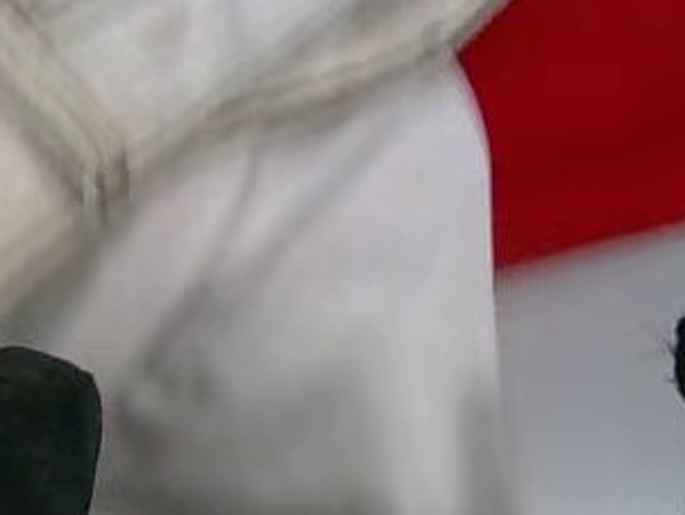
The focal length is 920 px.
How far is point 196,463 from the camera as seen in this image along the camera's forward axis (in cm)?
18.5

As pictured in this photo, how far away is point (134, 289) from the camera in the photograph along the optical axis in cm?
19.4

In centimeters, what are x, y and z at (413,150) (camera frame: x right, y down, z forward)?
(1.8, -2.7, 24.0)

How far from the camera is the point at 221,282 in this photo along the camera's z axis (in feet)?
0.668

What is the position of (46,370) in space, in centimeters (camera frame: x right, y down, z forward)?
(-3.0, 1.1, 9.1)

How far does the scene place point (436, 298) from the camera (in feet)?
0.749

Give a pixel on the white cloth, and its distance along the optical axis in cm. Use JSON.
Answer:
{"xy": [284, 386], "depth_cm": 20.1}

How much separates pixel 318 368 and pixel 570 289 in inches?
3.24

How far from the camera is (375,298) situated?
0.725 feet

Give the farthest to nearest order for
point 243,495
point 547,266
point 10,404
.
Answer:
point 547,266 > point 243,495 > point 10,404

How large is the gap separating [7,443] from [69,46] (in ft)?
0.447

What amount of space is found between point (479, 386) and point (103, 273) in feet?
0.304

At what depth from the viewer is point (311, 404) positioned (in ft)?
0.659

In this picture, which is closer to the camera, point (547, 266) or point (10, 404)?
point (10, 404)

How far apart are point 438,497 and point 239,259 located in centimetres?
6.9

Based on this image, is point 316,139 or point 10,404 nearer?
point 10,404

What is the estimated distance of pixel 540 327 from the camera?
24.0 cm

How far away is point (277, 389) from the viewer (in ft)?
0.655
